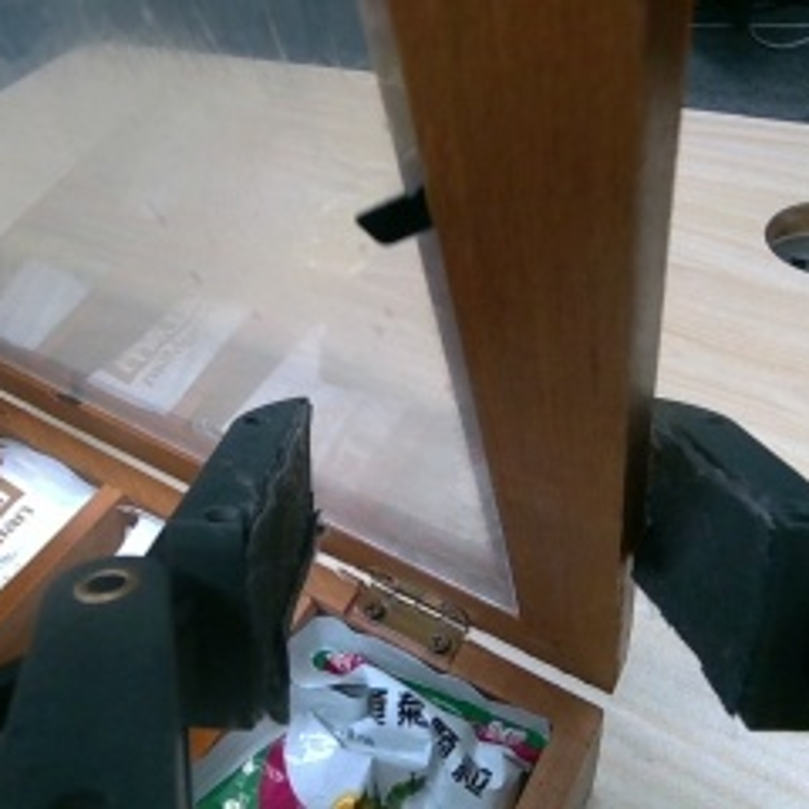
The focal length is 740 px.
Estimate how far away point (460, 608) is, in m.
0.147
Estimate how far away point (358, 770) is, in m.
0.139
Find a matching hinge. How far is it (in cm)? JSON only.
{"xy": [429, 621], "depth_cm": 15.2}
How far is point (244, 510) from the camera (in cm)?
7.2
